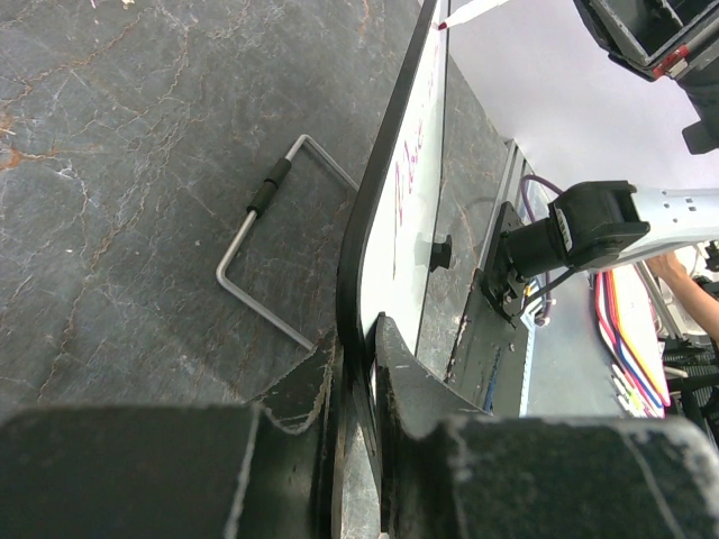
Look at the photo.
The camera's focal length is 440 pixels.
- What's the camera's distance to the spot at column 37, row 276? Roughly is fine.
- 18 cm
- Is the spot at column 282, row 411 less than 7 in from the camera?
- yes
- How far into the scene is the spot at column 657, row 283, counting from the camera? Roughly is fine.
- 131 cm
